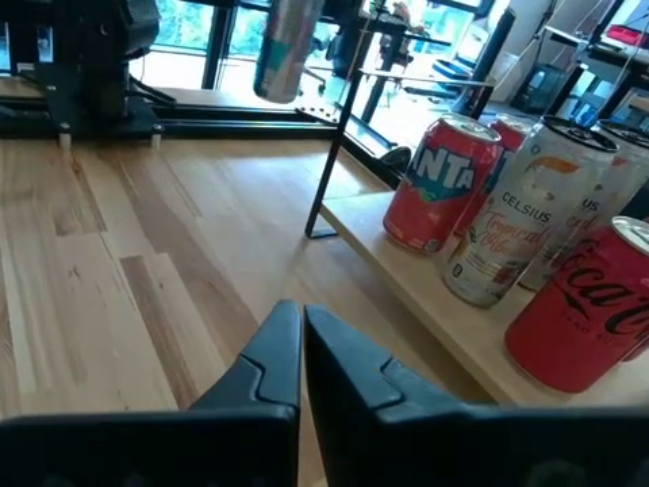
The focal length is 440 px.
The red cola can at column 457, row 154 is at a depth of thirty-six centimetres.
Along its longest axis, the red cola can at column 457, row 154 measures thirteen centimetres.
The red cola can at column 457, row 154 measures six centimetres across.
